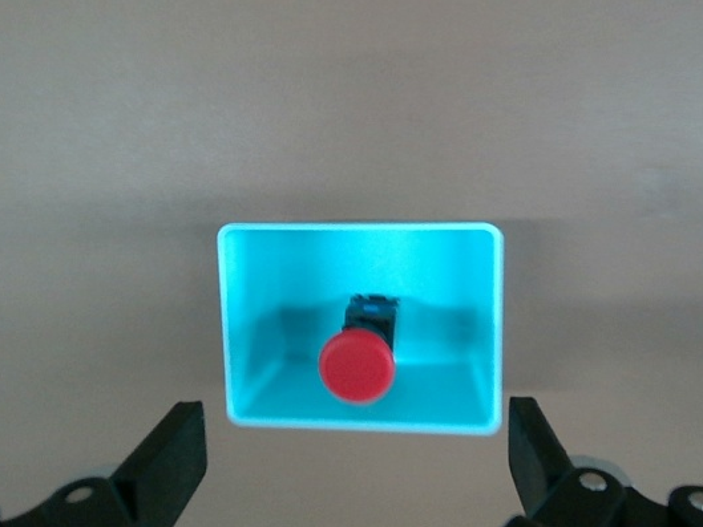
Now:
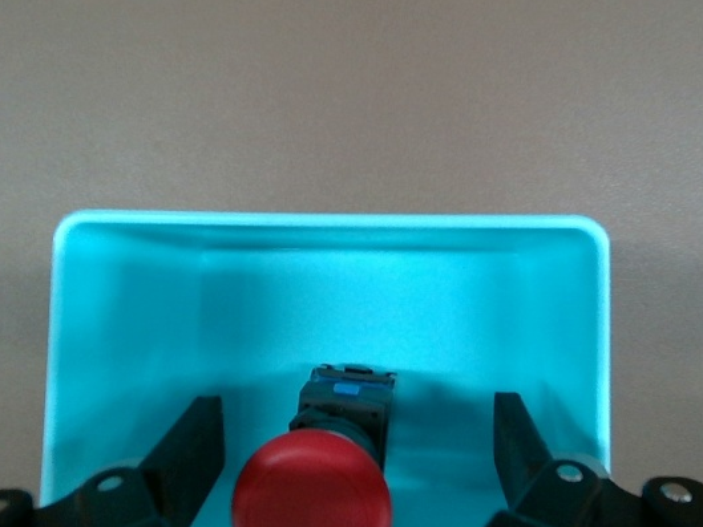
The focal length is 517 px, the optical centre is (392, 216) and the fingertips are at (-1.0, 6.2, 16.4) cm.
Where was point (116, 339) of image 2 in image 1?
[246, 286]
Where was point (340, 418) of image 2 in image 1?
[368, 323]
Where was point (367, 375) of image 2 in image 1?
[382, 300]
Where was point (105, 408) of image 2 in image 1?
[245, 323]
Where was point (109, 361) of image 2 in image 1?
[246, 298]
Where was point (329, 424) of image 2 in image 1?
[363, 326]
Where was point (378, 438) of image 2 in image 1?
[388, 334]
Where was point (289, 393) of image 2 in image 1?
[338, 311]
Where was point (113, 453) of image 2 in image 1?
[251, 346]
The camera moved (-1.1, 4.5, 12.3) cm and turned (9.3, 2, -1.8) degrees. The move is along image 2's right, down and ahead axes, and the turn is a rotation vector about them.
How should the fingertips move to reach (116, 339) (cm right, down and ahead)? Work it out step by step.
Same point in image 1: (246, 286)
Lens distortion: small
Without the rotation = (246, 286) rotated by (-9.3, -2, 1.8) degrees = (217, 370)
Shift in x = 217 - 116 = 101 px
Pixels from centre = 217 - 392 = -175 px
Depth = (focal length * move right - pixels from centre * move ahead) / shift = (517 * (-1.1) - (-175) * 12.3) / 101 = (-568.7 - (-2152.5)) / 101 = 1583.8 / 101 = 15.7 cm
Right of the camera = (x - centre x) * depth / focal length = (116 - 392) * 15.7 / 517 = -8.4 cm
Down from the camera = (y - centre y) * depth / focal length = (339 - 216) * 15.7 / 517 = 3.7 cm
Offset = (right, down, depth) - fingertips = (-8.4, 3.7, 15.7) - (-1.0, 6.2, 16.4) = (-7.4, -2.5, -0.7) cm
Would the fingertips close on that exact spot? no
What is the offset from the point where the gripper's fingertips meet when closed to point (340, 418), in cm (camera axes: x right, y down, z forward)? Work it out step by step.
Same point in image 1: (368, 323)
Lens distortion: small
Without the rotation = (368, 323) rotated by (-9.3, -2, 1.8) degrees = (343, 414)
Shift in y = 414 - 418 = -4 px, too small to triangulate
Depth by eye ~ 14.9 cm
Right of the camera = (x - centre x) * depth / focal length = (340 - 392) * 14.9 / 517 = -1.5 cm
Down from the camera = (y - centre y) * depth / focal length = (418 - 216) * 14.9 / 517 = 5.8 cm
Offset = (right, down, depth) - fingertips = (-1.5, 5.8, 14.9) - (-1.0, 6.2, 16.4) = (-0.5, -0.4, -1.5) cm
Would the fingertips close on that exact spot? yes
